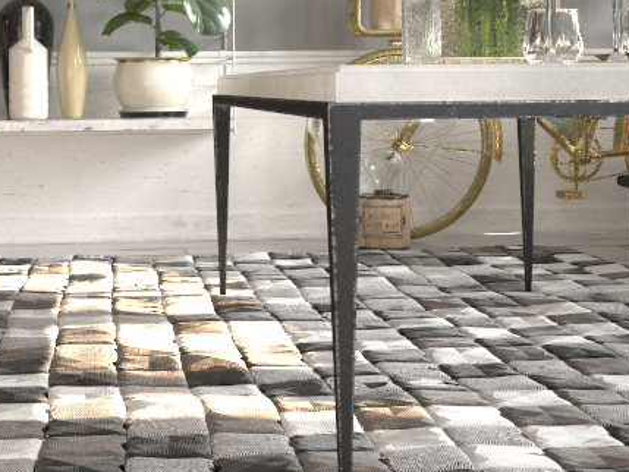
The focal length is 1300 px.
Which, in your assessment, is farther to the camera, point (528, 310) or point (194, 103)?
point (194, 103)

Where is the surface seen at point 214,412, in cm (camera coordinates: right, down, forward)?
(-14, 25, 186)

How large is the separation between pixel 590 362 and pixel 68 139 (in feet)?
7.38

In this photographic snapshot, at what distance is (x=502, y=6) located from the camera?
2065mm

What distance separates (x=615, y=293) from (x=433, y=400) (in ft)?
3.52

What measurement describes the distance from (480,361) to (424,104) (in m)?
0.90

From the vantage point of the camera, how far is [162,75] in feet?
12.4

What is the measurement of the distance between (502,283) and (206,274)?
72 cm

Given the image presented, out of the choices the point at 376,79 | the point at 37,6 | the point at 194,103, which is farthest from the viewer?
the point at 194,103

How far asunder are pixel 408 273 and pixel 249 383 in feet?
3.99

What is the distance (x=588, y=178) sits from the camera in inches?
164

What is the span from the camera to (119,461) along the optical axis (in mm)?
1637

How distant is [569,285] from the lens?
3.05 m

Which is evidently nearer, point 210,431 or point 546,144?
point 210,431

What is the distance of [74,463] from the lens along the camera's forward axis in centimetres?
161

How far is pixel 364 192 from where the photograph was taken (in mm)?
3753

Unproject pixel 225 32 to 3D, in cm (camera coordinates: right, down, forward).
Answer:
(-28, -65, 409)

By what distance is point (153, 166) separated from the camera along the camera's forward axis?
162 inches

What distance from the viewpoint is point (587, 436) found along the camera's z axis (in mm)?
1801

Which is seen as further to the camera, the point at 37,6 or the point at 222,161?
the point at 37,6

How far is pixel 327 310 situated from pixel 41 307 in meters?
0.60

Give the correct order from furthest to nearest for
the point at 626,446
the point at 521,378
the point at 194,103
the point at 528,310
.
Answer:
the point at 194,103 > the point at 528,310 > the point at 521,378 > the point at 626,446

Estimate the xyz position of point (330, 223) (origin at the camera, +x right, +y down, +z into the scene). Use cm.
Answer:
(2, -1, 145)
